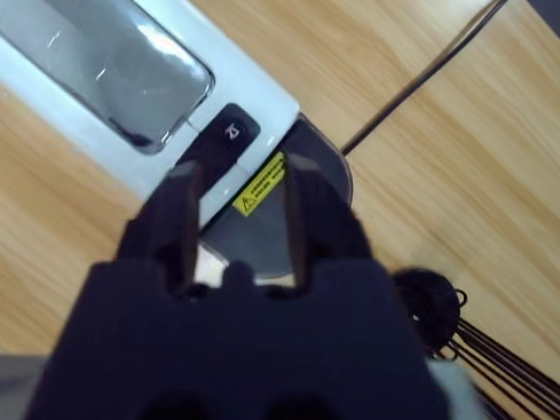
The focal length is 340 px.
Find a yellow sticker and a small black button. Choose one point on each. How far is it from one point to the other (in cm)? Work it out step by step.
Yellow sticker: at (270, 176), depth: about 21.3 cm
Small black button: at (228, 136), depth: about 15.7 cm
Offset across the image: about 3.1 cm
Depth offset = 21.3 - 15.7 = 5.6 cm
Straight-line distance = sqrt(offset across the image^2 + depth offset^2) = sqrt(3.1^2 + 5.6^2) = 6.4 cm
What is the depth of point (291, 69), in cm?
37.3
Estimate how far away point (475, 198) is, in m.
0.40
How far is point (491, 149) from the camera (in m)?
0.39
